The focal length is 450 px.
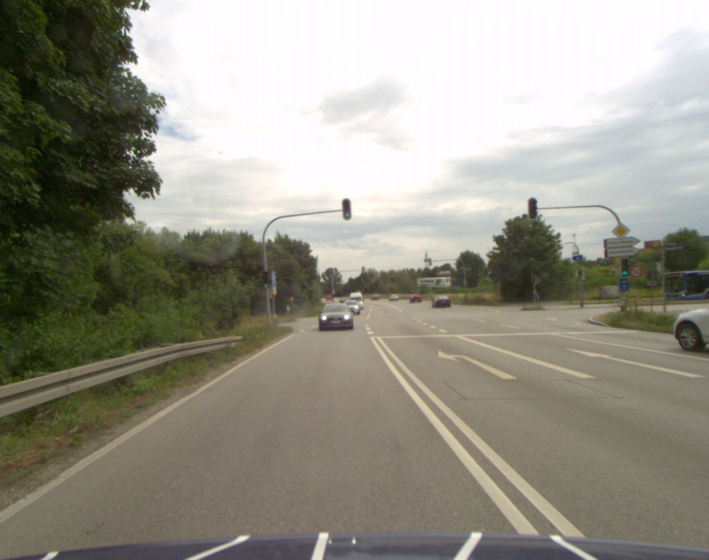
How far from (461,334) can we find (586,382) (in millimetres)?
11599

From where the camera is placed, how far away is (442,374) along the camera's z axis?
32.4ft

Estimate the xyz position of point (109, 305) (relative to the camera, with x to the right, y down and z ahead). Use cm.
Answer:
(-1146, 118, 2024)

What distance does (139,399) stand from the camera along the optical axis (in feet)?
22.5

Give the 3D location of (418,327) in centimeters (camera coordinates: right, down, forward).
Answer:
(349, 270, 2555)

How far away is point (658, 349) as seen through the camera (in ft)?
44.9

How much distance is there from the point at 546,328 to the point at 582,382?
14.5 metres

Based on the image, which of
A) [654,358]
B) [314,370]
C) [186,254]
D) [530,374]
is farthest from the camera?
[186,254]

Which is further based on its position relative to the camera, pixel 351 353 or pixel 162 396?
pixel 351 353

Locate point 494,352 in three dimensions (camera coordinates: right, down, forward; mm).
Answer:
(4105, 2173, 13654)

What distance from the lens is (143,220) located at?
58.1 m

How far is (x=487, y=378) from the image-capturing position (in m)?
9.21

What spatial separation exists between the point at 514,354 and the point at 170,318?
1170cm

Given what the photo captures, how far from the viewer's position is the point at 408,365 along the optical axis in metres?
11.3

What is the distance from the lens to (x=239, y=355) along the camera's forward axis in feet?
41.7

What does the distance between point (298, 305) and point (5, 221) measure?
47738 millimetres

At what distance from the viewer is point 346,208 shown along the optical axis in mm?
22224

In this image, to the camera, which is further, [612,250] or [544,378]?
[612,250]

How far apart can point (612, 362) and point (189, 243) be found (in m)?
51.5

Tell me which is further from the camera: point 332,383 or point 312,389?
point 332,383

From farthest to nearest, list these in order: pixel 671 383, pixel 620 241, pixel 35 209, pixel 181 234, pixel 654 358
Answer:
1. pixel 181 234
2. pixel 620 241
3. pixel 654 358
4. pixel 671 383
5. pixel 35 209

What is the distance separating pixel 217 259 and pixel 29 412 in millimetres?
57543

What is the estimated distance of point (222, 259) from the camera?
54007 millimetres
